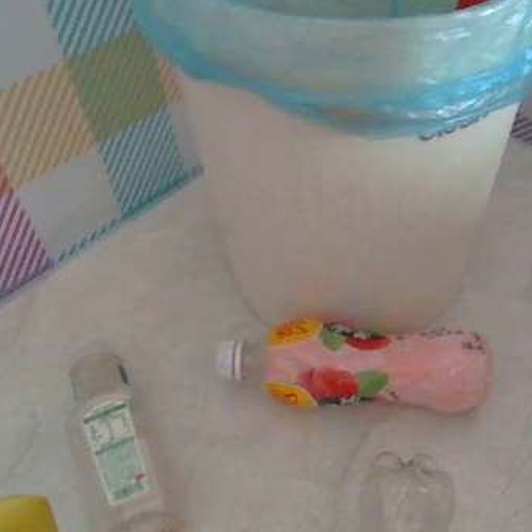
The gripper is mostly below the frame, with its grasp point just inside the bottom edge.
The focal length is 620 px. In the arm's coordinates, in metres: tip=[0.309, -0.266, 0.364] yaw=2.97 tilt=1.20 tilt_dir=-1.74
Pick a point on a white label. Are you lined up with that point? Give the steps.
White label: pixel (110, 433)
Spot straight below the gripper: below the picture
Gap right in the picture ≈ -0.160 m
Gap up in the picture ≈ 0.176 m
Picture right, in the arm's axes = (cos(yaw), sin(yaw)) = (cos(2.97), sin(2.97)) = (-0.985, 0.171)
Picture up, in the arm's axes = (-sin(yaw), cos(yaw)) = (-0.171, -0.985)
Move = gap right * picture right + gap up * picture up = -0.160 * (-0.985, 0.171) + 0.176 * (-0.171, -0.985) = (0.128, -0.201) m
New position = tip + move = (0.309, -0.266) + (0.128, -0.201) = (0.437, -0.467) m
Length of the move = sqrt(0.128^2 + (-0.201)^2) = 0.238 m
Lined up (within 0.02 m)? 0.238 >= 0.02, so no
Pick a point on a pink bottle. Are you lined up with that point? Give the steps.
Pink bottle: pixel (314, 362)
Spot straight below the gripper: below the picture
Gap right in the picture ≈ -0.025 m
Gap up in the picture ≈ 0.234 m
Picture right, in the arm's axes = (cos(yaw), sin(yaw)) = (cos(2.97), sin(2.97)) = (-0.985, 0.171)
Picture up, in the arm's axes = (-sin(yaw), cos(yaw)) = (-0.171, -0.985)
Move = gap right * picture right + gap up * picture up = -0.025 * (-0.985, 0.171) + 0.234 * (-0.171, -0.985) = (-0.015, -0.235) m
New position = tip + move = (0.309, -0.266) + (-0.015, -0.235) = (0.294, -0.501) m
Length of the move = sqrt((-0.015)^2 + (-0.235)^2) = 0.235 m
Lined up (within 0.02 m)? 0.235 >= 0.02, so no
